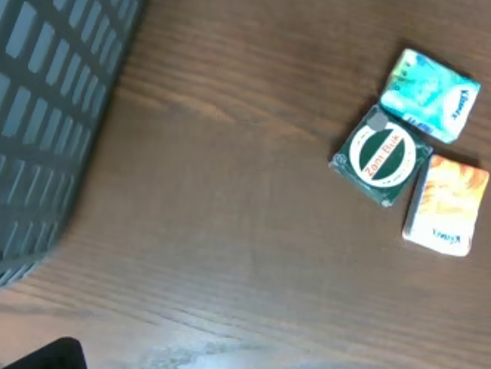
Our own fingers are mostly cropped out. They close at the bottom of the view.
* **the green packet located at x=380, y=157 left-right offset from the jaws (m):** right by 0.06
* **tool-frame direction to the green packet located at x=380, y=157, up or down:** down
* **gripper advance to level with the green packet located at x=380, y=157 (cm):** 30
